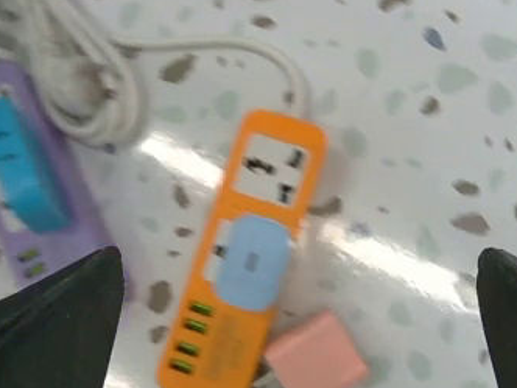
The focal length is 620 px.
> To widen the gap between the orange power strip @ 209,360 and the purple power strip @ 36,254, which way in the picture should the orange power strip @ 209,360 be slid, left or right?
right
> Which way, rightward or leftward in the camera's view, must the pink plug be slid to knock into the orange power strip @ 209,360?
leftward
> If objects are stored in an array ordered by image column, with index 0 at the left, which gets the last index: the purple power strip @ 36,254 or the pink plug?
the pink plug
